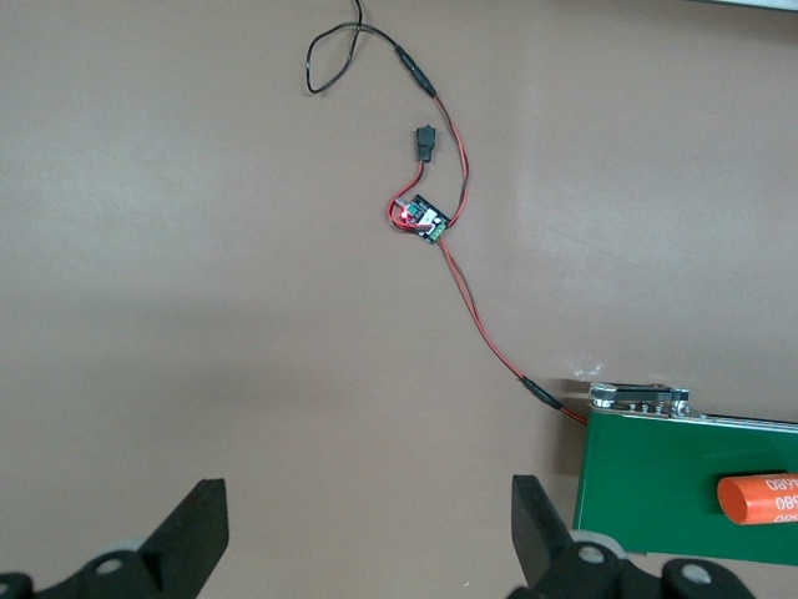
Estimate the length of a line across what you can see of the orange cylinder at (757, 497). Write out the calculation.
Actual size: about 4.5 cm
Edges: (756, 476), (759, 523)
Apparent size = sqrt((759 - 756)^2 + (523 - 476)^2) = 47 px
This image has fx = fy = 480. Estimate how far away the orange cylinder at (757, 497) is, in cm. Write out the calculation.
Depth = focal length * actual size / apparent size = 480 * 4.5 / 47 = 46.0 cm
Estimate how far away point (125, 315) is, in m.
0.561
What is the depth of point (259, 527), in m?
0.586
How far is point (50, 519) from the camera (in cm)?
58.1
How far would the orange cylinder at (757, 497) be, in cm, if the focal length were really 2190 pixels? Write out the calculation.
Depth = focal length * actual size / apparent size = 2190 * 4.5 / 47 = 209.7 cm
